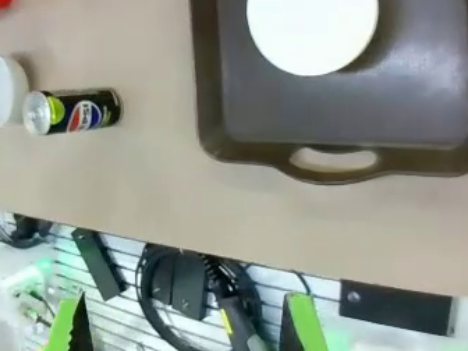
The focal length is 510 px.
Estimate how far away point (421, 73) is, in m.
0.395
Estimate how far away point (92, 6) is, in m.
0.624
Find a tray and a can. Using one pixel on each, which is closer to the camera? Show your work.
Tray: pixel (404, 105), depth ~ 41.1 cm
Can: pixel (82, 109), depth ~ 57.1 cm
Compare the depths: 41.1 < 57.1
Closer: tray
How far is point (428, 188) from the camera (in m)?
0.411
